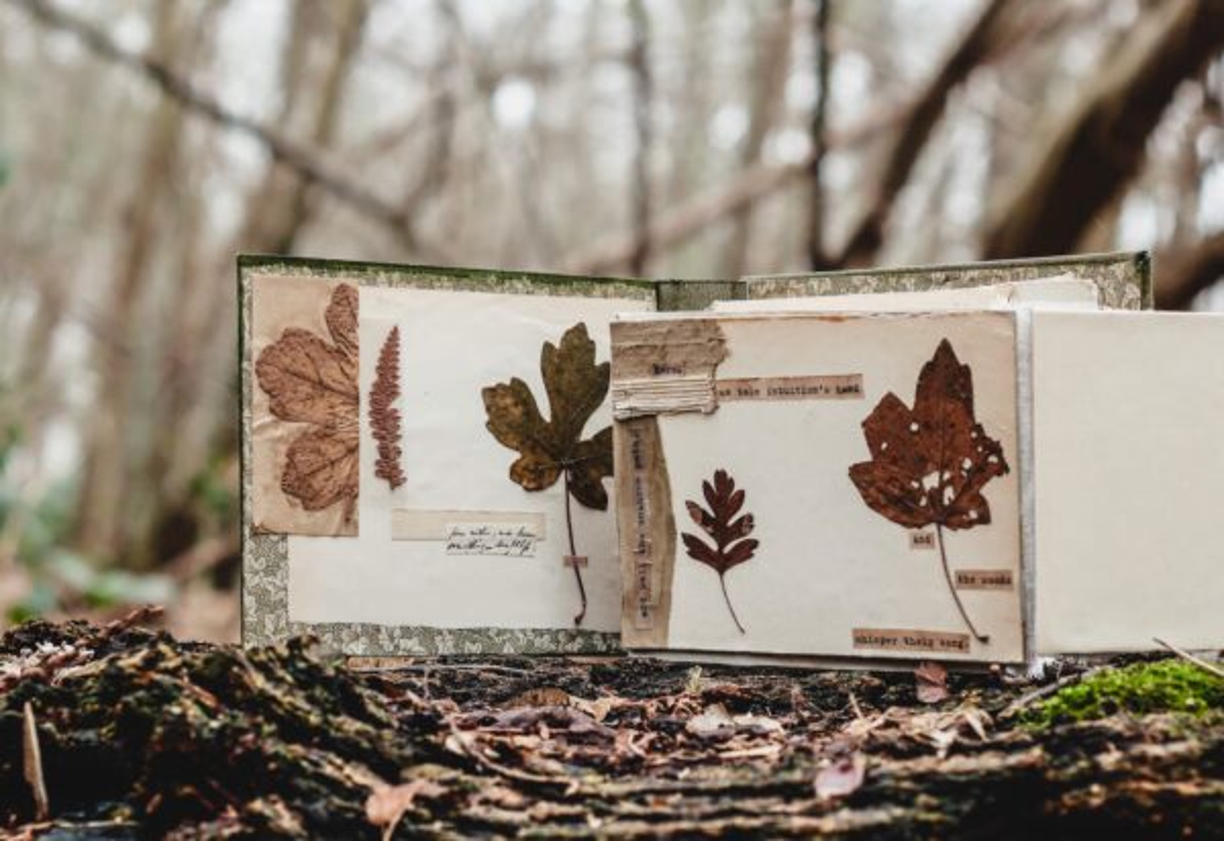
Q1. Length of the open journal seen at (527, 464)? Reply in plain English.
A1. Measured end to end, the open journal seen at (527, 464) is approximately 41.6 cm.

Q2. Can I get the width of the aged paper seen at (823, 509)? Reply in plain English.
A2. The aged paper seen at (823, 509) is approximately 18.0 cm in width.

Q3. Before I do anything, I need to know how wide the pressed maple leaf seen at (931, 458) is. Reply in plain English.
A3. The estimated width of the pressed maple leaf seen at (931, 458) is 6.3 cm.

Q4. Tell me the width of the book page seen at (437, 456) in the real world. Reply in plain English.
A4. The breadth of the book page seen at (437, 456) is about 18.2 cm.

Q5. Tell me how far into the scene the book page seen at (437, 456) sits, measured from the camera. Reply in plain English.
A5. Measured from the camera, the book page seen at (437, 456) is 84.6 cm away.

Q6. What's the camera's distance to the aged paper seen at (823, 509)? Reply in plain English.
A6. The aged paper seen at (823, 509) sits 78.0 cm from the camera.

